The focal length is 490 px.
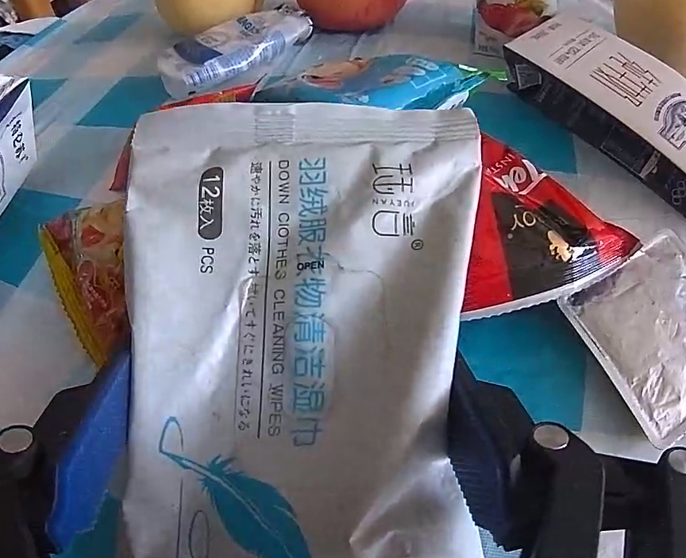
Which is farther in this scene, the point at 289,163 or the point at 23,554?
the point at 289,163

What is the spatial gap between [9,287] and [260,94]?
14.1 centimetres

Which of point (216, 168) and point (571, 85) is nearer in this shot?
point (216, 168)

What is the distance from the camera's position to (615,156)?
0.631 ft

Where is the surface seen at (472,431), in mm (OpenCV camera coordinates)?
(25, 30, 90)

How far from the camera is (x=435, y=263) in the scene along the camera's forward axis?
4.43 inches

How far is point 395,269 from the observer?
0.113 metres

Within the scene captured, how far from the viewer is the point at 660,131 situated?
6.62 inches

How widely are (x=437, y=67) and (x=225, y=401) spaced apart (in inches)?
5.48

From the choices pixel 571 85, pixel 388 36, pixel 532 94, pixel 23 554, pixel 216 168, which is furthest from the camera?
pixel 388 36

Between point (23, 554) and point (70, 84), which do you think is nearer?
point (23, 554)

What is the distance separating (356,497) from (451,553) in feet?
0.086

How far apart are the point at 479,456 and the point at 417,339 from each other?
3.1 cm

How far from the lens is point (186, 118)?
122 mm

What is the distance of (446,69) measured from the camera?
0.170 meters

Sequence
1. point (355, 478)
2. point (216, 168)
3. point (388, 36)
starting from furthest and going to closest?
point (388, 36)
point (216, 168)
point (355, 478)

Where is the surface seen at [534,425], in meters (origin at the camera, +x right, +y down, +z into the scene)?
(0.037, 0.029, 0.086)

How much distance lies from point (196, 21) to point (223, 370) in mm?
265

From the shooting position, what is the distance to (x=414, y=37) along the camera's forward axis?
273 mm

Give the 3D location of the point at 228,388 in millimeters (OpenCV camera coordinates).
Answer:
(-25, 25, 106)

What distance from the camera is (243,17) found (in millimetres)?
271

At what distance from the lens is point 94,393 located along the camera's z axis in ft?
0.290

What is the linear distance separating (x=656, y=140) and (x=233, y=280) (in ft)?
0.572
